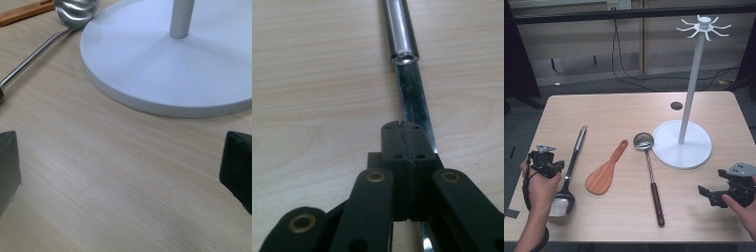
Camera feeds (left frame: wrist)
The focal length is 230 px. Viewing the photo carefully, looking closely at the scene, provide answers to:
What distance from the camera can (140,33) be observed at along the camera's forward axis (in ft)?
0.804

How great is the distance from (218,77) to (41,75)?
0.165 meters

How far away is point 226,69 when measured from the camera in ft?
0.669

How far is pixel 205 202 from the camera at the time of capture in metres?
0.146

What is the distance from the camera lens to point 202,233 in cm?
13.5

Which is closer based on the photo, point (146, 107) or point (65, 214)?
point (65, 214)

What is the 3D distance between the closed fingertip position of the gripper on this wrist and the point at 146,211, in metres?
0.056

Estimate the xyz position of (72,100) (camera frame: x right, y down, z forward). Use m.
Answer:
(-0.048, -0.023, 0.202)

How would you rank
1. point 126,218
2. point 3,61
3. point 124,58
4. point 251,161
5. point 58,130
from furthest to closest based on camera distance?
1. point 3,61
2. point 124,58
3. point 58,130
4. point 126,218
5. point 251,161

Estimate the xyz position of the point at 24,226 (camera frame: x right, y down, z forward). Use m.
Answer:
(-0.063, 0.063, 0.136)

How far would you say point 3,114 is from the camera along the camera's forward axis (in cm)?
19.4

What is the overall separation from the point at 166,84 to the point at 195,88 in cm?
2.3

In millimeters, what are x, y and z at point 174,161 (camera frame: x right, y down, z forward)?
(33, 24, 163)

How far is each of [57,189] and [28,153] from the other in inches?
1.55

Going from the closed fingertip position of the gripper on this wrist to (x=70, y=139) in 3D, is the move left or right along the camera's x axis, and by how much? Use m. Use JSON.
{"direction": "left", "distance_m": 0.039}

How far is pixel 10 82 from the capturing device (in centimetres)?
21.4

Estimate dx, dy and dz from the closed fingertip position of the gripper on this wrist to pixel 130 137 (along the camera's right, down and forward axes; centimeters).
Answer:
(0.8, 0.0, 6.3)

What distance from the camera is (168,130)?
179 mm

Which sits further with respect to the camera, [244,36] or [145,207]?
[244,36]

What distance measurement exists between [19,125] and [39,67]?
3.04 inches

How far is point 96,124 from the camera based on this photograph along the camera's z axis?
184 mm

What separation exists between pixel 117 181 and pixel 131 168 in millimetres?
14

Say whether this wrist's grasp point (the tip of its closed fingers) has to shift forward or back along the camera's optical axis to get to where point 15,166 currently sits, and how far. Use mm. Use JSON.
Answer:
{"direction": "back", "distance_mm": 26}

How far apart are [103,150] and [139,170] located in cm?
3.0

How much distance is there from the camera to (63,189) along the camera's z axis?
0.495 ft

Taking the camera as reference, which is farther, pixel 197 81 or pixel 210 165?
pixel 197 81

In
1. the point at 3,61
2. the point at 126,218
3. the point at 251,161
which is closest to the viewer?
the point at 251,161
